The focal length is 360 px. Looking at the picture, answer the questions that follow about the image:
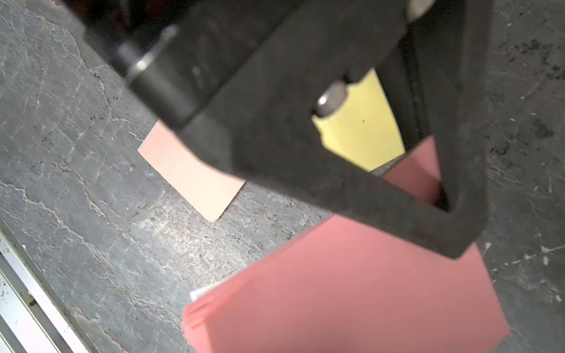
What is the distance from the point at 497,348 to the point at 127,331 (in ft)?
0.79

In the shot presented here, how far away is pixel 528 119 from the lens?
209 millimetres

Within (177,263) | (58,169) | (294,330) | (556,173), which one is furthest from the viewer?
(58,169)

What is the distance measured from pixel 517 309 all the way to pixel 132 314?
0.819 feet

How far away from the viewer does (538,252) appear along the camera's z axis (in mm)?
205

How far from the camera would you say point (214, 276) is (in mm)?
240

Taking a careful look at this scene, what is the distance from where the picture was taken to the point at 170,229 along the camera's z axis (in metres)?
0.25

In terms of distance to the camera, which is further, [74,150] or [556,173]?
[74,150]

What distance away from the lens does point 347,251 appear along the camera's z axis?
0.09m

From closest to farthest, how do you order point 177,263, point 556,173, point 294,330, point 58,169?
1. point 294,330
2. point 556,173
3. point 177,263
4. point 58,169

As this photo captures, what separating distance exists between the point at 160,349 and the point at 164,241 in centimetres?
6.9

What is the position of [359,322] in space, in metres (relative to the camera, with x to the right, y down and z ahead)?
(0.021, 0.037, 0.095)

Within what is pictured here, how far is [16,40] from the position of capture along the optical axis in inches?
10.94

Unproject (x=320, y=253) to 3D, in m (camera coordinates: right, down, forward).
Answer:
(0.010, 0.018, 0.089)

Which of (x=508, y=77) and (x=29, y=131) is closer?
(x=508, y=77)

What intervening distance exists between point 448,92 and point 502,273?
0.581ft

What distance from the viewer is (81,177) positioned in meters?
0.26

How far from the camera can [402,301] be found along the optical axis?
97 mm

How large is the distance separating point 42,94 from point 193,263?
164mm

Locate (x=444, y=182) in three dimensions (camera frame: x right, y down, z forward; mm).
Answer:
(41, 2, 90)

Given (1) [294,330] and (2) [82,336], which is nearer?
(1) [294,330]

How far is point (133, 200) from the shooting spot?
0.25 metres

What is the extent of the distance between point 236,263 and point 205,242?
0.084ft
